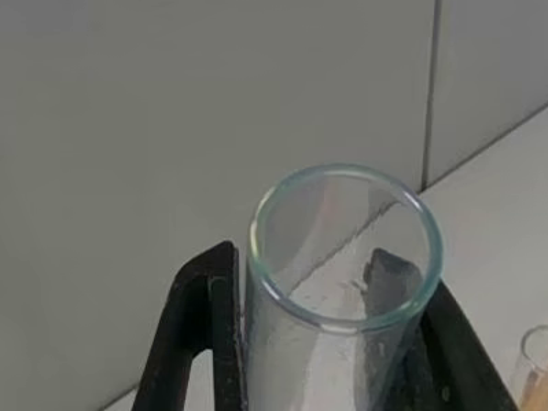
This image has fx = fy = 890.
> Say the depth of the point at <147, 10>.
375mm
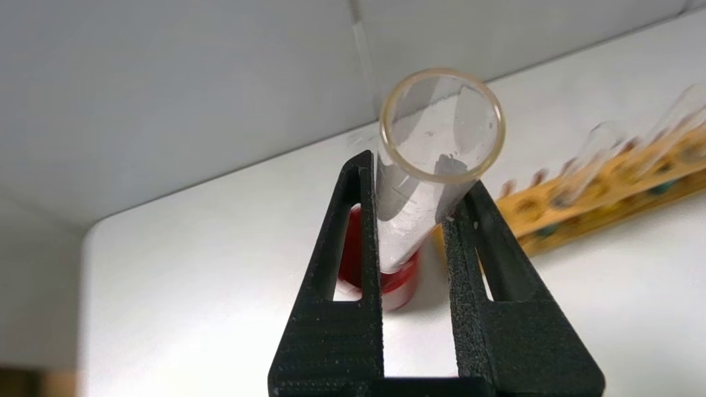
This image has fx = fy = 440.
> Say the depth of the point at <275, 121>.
488mm
